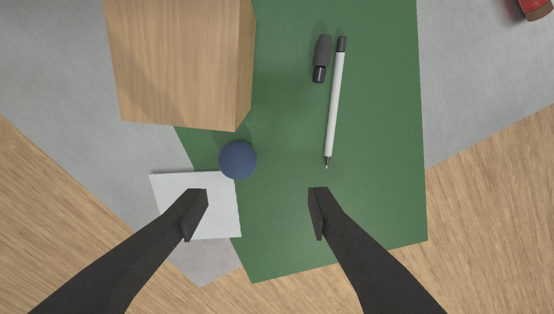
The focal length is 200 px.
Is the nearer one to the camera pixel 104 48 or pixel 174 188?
pixel 104 48

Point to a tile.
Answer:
(219, 199)

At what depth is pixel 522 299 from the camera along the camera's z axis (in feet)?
4.112

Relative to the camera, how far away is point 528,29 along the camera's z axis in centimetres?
18.2

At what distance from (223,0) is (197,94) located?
43 mm

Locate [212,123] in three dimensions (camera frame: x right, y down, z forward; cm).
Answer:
(-3.5, -1.8, 11.1)

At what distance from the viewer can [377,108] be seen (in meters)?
0.201

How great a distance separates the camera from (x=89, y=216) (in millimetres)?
961

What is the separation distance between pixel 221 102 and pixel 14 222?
1516mm

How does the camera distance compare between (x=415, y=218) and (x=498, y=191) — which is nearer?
(x=415, y=218)

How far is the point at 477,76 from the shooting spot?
19.5cm

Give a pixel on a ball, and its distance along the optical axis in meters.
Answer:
(237, 160), 0.179 meters

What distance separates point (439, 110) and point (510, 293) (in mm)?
1826

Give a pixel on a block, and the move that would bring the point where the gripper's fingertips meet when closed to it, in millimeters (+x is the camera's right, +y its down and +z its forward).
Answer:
[182,61], offset (-36, -67, -8)

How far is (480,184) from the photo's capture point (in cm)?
95.3

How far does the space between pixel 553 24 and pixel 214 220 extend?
37.6 centimetres

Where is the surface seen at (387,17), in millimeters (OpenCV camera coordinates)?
(94, -119, 174)

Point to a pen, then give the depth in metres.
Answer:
[334, 97], 0.189 metres

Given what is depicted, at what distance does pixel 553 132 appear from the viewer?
0.870 metres

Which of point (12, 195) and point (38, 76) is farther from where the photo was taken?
point (12, 195)

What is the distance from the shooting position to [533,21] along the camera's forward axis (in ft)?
0.590

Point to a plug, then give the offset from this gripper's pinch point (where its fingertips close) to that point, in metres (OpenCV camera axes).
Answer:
(322, 57), offset (0.048, -0.103, 0.063)
